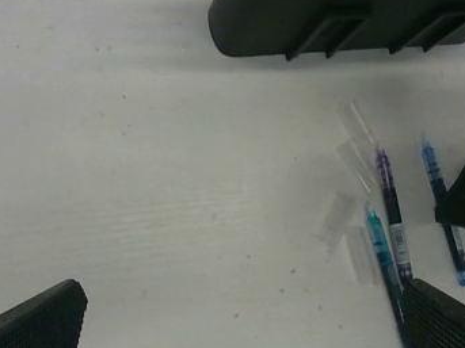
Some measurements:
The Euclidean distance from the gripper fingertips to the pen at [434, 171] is 30.8 centimeters.
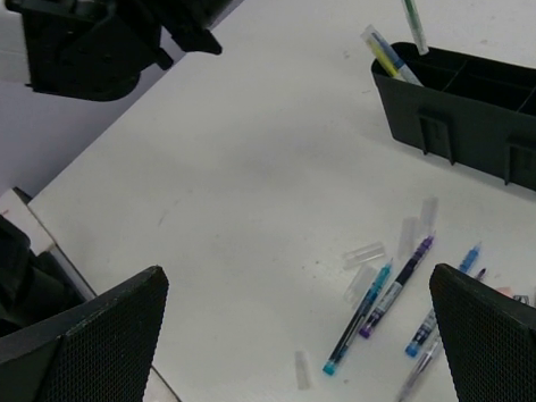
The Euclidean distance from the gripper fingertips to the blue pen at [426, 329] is 26.5 centimeters.
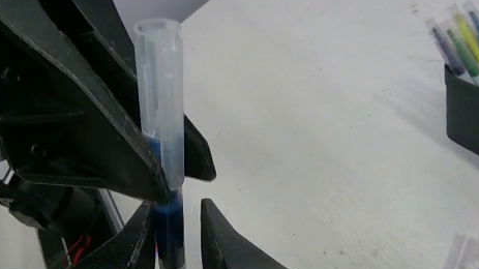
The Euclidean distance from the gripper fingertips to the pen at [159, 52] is 7.0 centimeters.
